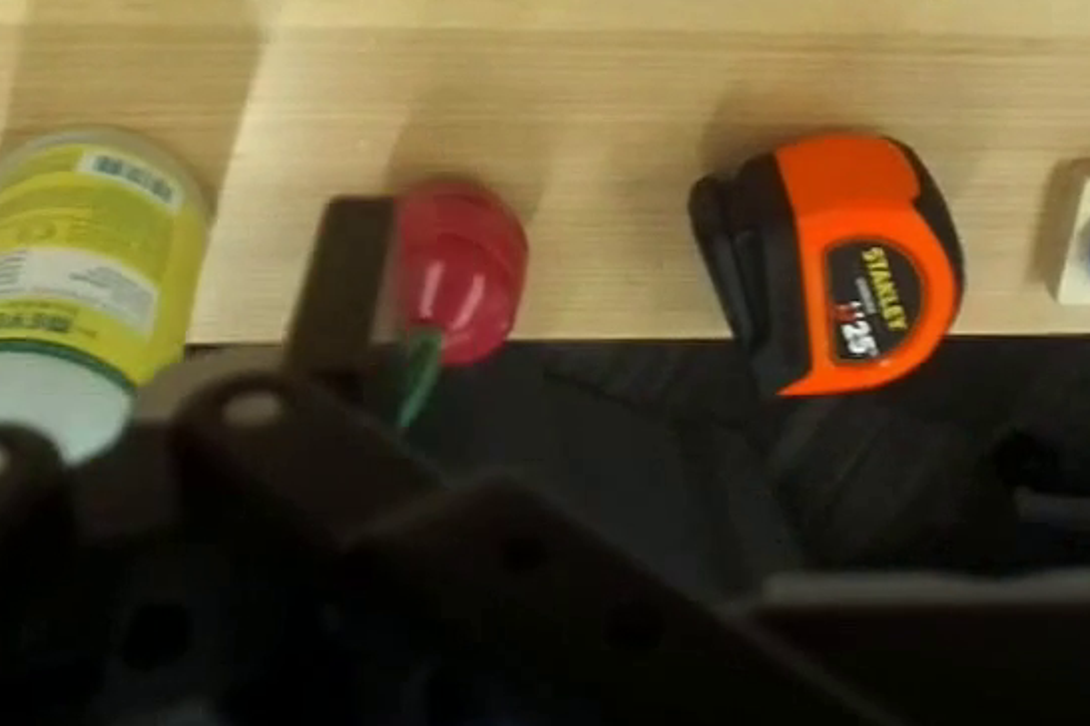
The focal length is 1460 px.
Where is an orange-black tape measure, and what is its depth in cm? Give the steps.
Location: (859, 266)
Opposite edges: (787, 141), (884, 386)
Size in the image = sqrt((884 - 787)^2 + (386 - 141)^2) = 264 px
True size ≈ 8.5 cm
Distance from the camera = focal length * true size / size in the image = 1460 * 8.5 / 264 = 47.0 cm
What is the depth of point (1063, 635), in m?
0.090
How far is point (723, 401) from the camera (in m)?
1.664
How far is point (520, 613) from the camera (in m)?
0.084
